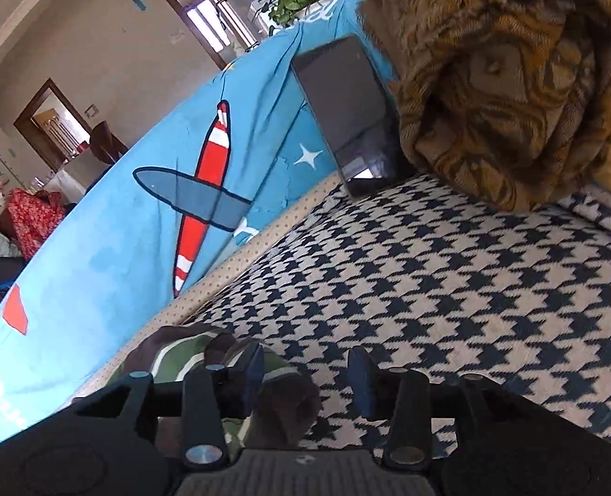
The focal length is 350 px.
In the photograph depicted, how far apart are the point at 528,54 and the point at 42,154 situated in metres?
4.884

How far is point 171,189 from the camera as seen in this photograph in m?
0.339

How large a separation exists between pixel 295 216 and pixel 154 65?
408.3 cm

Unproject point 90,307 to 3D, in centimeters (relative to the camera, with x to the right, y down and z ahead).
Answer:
(-25.6, 6.7, 35.2)

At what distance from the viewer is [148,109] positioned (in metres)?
3.561

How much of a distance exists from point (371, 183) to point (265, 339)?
0.576 ft

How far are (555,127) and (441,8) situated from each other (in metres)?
0.076

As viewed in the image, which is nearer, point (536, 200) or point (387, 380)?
point (387, 380)

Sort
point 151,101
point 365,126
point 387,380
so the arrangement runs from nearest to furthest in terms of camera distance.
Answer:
point 387,380 → point 365,126 → point 151,101

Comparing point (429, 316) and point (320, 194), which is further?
point (320, 194)

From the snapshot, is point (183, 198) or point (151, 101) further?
point (151, 101)

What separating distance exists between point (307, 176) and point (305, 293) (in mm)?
144

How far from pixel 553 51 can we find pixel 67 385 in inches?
22.40

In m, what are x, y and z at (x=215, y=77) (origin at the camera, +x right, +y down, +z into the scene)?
(-0.097, -0.186, 0.336)

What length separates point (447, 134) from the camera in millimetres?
162

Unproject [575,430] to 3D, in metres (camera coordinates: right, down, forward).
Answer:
(0.058, 0.037, 0.049)

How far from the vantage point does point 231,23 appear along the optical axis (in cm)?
170.8

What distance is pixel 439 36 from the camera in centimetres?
11.8

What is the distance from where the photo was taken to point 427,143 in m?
0.169

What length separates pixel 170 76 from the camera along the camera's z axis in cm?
347.8

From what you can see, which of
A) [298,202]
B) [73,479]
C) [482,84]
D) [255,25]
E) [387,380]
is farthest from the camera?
[255,25]

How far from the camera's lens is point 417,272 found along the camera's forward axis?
0.221 meters

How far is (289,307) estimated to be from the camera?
267 millimetres
